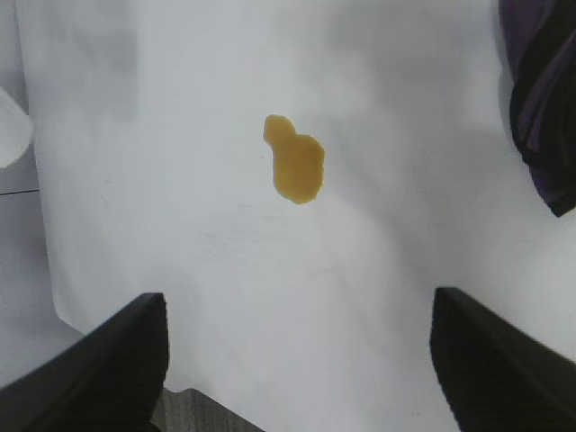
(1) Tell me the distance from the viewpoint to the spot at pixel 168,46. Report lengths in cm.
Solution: 45.8
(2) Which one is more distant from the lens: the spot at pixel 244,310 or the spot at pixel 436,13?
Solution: spot at pixel 244,310
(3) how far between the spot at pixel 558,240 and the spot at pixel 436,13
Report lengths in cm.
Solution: 15.0
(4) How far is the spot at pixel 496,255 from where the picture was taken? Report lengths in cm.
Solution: 27.3
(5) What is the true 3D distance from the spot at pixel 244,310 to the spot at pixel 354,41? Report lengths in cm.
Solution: 25.0
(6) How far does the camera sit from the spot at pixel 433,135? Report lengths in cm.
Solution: 29.0
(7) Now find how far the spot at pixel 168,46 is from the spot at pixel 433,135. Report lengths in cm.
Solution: 29.1
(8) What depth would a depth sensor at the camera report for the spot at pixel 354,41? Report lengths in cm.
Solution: 32.0
